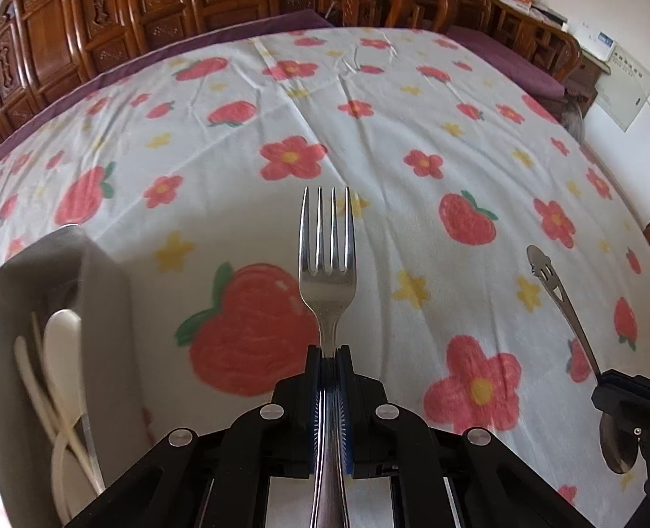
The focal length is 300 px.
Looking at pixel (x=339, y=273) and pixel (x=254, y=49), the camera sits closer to pixel (x=339, y=273).
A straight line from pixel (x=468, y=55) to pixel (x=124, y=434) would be 68 centimetres long.
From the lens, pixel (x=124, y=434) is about 10 centimetres away.
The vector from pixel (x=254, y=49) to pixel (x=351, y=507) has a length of 53 centimetres.
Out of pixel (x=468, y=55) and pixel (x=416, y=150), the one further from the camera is pixel (x=468, y=55).
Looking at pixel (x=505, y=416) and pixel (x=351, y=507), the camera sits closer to pixel (x=351, y=507).
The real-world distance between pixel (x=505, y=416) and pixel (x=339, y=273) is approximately 13 centimetres.
